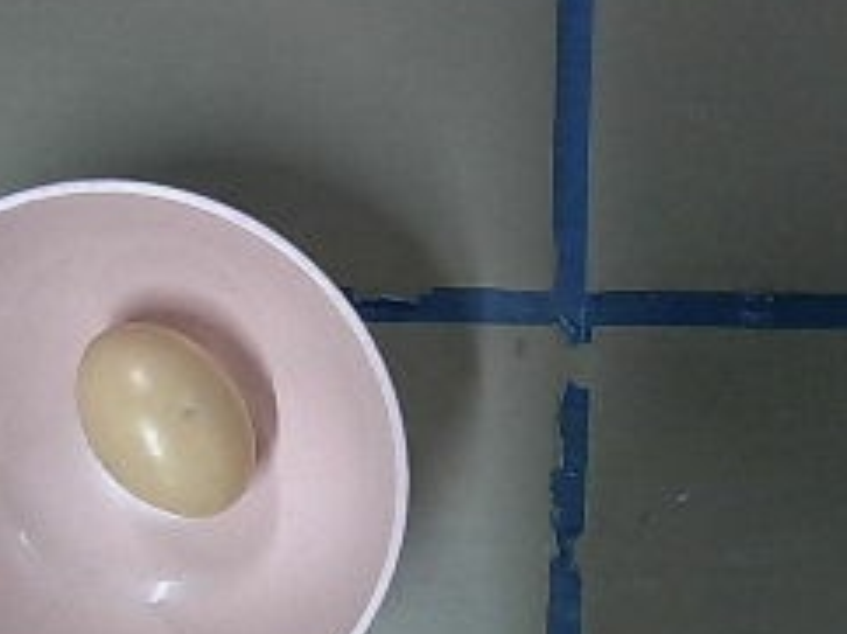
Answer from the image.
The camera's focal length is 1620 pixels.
Q1. Scanned at equal distance, which of the small brown oval egg at (159, 404) or the round pink bowl at (89, 625) would fill fewer pixels of a time-of-flight sensor's image?
A: the small brown oval egg
B: the round pink bowl
A1. A

Q2. To push the small brown oval egg at (159, 404) aside, should the gripper travel along the left or right part of the frame?
A: right
B: left
A2. B

Q3. If this photo were flipped horizontally, which side would the round pink bowl at (89, 625) be on, left or right?
A: right
B: left
A3. A

